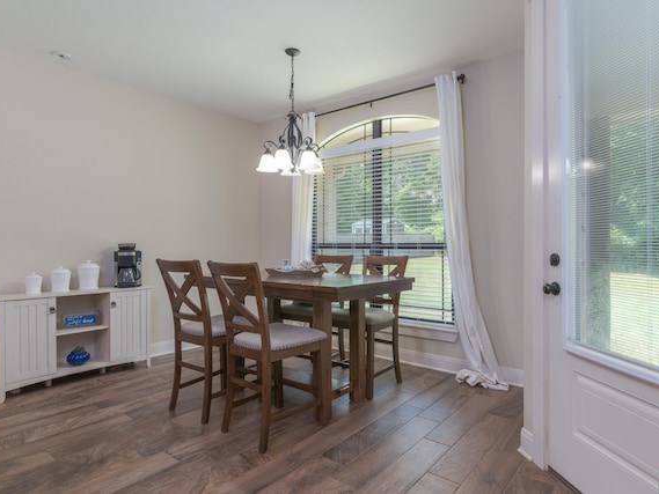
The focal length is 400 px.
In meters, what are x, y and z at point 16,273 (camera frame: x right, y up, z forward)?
(-2.52, -0.22, 3.29)

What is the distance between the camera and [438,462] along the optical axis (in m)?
2.01

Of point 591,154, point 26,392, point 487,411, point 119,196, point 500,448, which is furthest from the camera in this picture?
point 119,196

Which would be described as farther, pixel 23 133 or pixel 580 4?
pixel 23 133

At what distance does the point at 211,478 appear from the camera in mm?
1874

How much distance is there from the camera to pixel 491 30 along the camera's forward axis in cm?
289

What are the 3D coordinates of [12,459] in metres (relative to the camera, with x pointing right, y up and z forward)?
(-1.62, -1.09, 2.09)

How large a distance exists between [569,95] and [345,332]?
3.19 m

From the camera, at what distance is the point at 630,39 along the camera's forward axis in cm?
149

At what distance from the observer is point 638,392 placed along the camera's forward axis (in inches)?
56.5

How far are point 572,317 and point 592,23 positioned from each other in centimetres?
128

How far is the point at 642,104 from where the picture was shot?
1.44 meters

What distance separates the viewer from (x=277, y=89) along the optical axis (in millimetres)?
4032

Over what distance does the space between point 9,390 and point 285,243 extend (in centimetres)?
283

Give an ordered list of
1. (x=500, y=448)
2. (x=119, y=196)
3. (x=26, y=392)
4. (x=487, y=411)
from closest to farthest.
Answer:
1. (x=500, y=448)
2. (x=487, y=411)
3. (x=26, y=392)
4. (x=119, y=196)

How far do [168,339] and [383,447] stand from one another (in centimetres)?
288

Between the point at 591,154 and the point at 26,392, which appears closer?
the point at 591,154

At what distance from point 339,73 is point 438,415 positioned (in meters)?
2.95

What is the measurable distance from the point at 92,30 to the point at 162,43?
47cm

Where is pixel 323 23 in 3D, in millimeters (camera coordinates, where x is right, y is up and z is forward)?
(-38, 1580, 2817)

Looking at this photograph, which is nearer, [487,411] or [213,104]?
[487,411]

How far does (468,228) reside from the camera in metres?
3.39

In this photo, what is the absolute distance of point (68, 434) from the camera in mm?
2363
